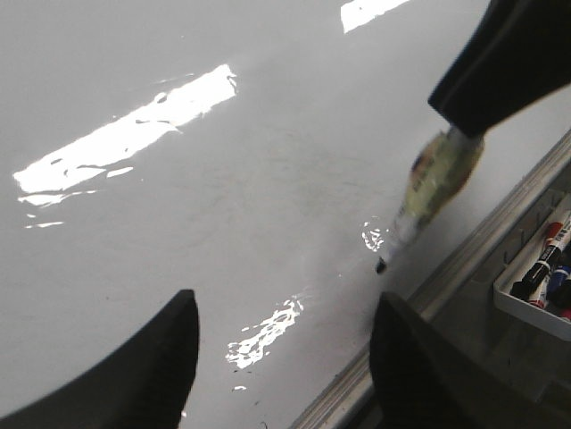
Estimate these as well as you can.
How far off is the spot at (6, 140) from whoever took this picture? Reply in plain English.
The camera is separated from the spot at (6, 140) by 247 millimeters.
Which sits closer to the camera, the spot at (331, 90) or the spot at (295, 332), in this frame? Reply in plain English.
For the spot at (331, 90) versus the spot at (295, 332), closer to the camera is the spot at (295, 332).
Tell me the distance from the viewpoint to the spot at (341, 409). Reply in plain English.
The range from the camera to the spot at (341, 409) is 249 millimeters.
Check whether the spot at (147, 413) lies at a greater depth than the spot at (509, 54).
nope
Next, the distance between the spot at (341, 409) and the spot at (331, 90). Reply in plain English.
As the crow flies, the spot at (341, 409) to the spot at (331, 90) is 218 millimeters.
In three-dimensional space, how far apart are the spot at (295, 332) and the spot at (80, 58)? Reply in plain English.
The actual distance between the spot at (295, 332) and the spot at (80, 58) is close to 214 millimeters.
